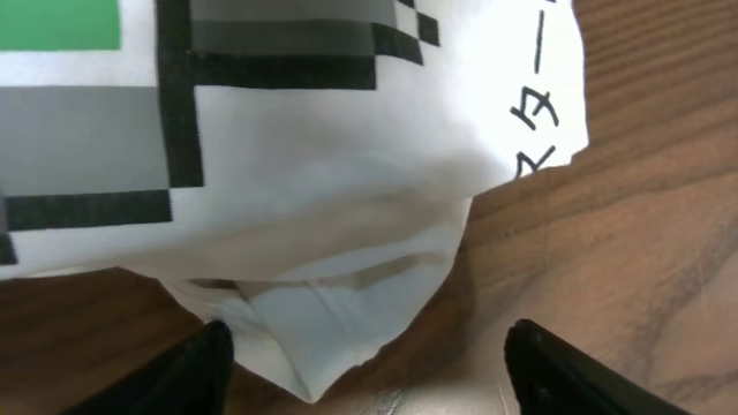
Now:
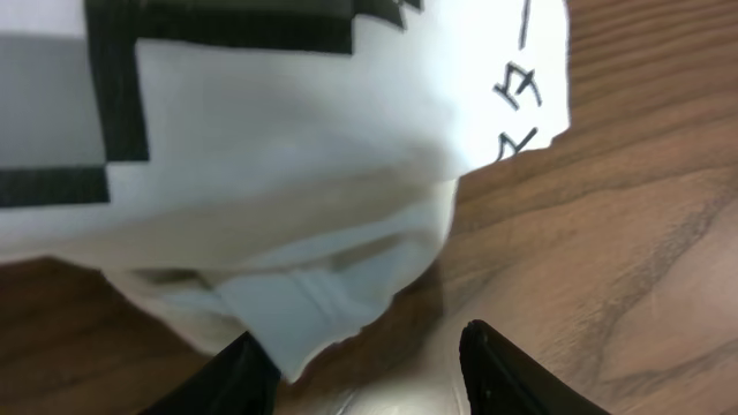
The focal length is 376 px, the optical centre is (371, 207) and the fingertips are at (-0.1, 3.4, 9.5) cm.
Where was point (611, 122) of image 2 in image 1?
[644, 126]
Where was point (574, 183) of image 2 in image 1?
[610, 188]
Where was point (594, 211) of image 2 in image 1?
[632, 214]
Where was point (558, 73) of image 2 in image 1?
[575, 94]
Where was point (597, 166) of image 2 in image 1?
[633, 170]
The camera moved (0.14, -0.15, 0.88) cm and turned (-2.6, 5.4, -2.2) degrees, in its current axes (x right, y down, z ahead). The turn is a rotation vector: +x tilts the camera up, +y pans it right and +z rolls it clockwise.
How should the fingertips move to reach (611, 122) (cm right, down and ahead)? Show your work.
In image 1: (644, 126)
Lens distortion: small
Without the rotation = (644, 126) rotated by (2.6, -5.4, 2.2) degrees = (599, 123)
Parallax in x = 599 - 611 = -12 px
Pixels from centre = 599 - 371 = 228 px
Depth = (focal length × move right - pixels from centre × move ahead) / parallax = (376 × 0.14 - 228 × 0.88) / (-12) = (52.64 - 200.64) / (-12) = -148 / (-12) = 12.3 cm
Right of the camera = (x - centre x) × depth / focal length = (611 - 371) × 12.3 / 376 = 7.9 cm
Down from the camera = (y - centre y) × depth / focal length = (122 - 207) × 12.3 / 376 = -2.8 cm
Offset = (right, down, depth) - fingertips = (7.9, -2.8, 12.3) - (-0.1, 3.4, 9.5) = (8.0, -6.2, 2.8) cm
Between the fingers? no
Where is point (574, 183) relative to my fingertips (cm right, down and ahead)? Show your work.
In image 1: (610, 188)
Lens distortion: small, but there's too little parallax to triangulate reliably
Depth by eye ≈ 11.8 cm
Right of the camera = (x - centre x) × depth / focal length = (574 - 371) × 11.8 / 376 = 6.4 cm
Down from the camera = (y - centre y) × depth / focal length = (183 - 207) × 11.8 / 376 = -0.8 cm
Offset = (right, down, depth) - fingertips = (6.4, -0.8, 11.8) - (-0.1, 3.4, 9.5) = (6.5, -4.2, 2.3) cm
Between the fingers? no
